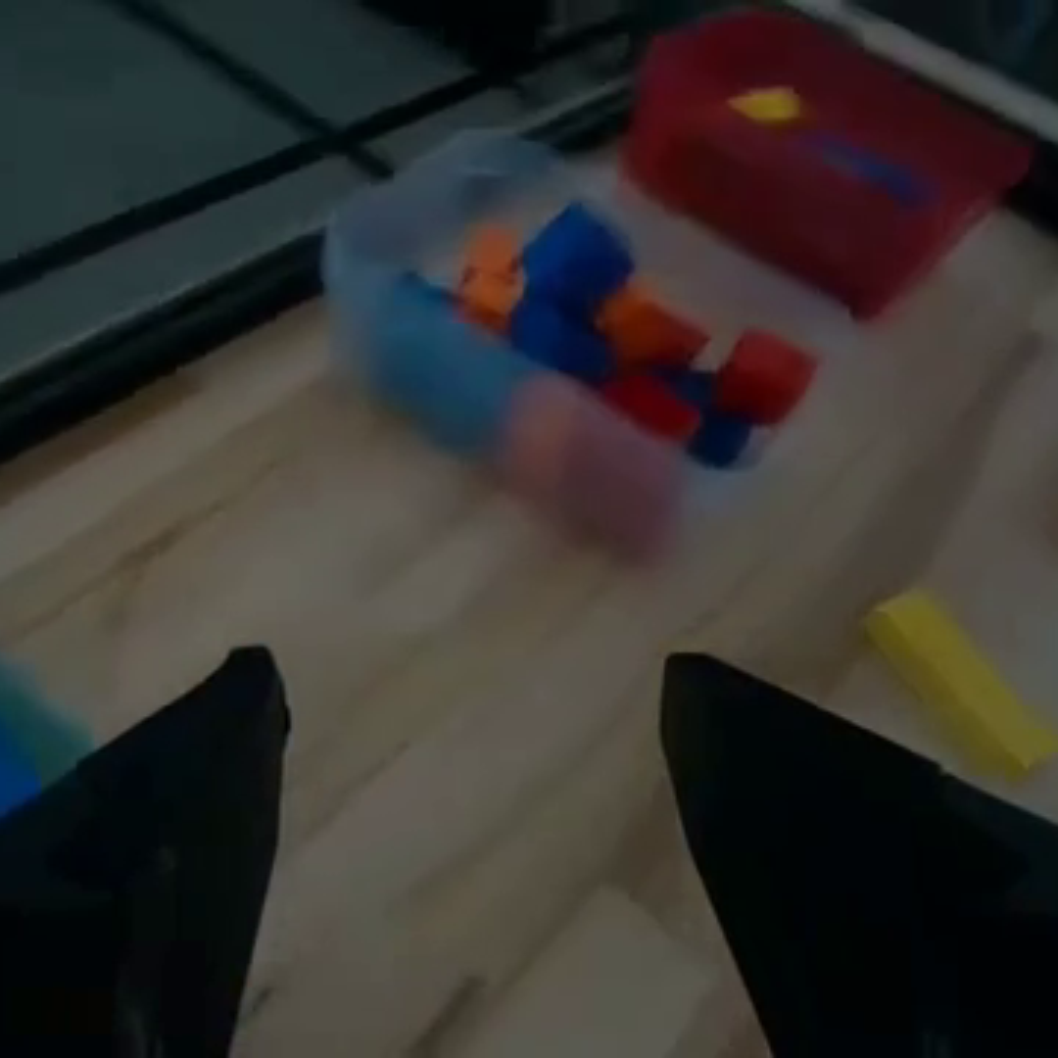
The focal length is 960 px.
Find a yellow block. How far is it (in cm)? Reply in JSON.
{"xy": [1012, 739], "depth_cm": 32.9}
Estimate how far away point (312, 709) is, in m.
0.310
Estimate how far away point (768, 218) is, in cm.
49.8
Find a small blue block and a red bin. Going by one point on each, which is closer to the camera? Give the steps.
Small blue block: at (580, 265), depth: about 35.7 cm
Red bin: at (847, 189), depth: about 46.2 cm
Depths: 35.7 < 46.2
Closer to the camera: small blue block
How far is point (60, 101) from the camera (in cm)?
204.0
